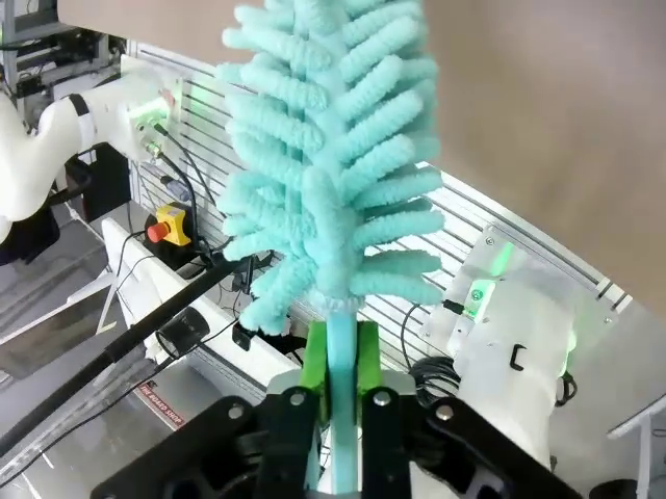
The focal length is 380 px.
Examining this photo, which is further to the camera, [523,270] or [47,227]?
[47,227]

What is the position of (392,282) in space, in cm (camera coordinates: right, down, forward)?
(1.8, 0.8, 11.1)

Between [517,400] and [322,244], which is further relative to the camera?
[517,400]

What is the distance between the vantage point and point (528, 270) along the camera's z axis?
0.454 m

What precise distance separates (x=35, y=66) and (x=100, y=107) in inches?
64.34

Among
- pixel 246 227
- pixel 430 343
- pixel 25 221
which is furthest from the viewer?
pixel 25 221

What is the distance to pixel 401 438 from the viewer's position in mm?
86

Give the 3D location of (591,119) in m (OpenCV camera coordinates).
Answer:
(0.202, -0.107, 0.230)

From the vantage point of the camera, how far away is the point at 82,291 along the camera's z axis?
0.666 meters

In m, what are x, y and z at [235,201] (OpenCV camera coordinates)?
(-0.030, -0.017, 0.112)

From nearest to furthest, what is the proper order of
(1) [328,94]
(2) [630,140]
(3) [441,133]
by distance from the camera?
(1) [328,94], (2) [630,140], (3) [441,133]

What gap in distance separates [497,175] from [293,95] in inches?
10.08

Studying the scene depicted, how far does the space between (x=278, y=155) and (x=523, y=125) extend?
0.247 m

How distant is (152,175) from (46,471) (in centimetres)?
271.2

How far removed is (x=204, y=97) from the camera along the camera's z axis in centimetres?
62.3

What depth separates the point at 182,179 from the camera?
76.2 cm

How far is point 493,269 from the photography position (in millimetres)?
483

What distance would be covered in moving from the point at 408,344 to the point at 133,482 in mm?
621

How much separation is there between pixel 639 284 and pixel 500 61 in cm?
23.5

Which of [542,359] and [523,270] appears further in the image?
[523,270]

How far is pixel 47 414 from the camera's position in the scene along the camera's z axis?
318 mm

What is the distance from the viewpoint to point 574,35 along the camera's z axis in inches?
8.02

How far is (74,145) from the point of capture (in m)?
0.542
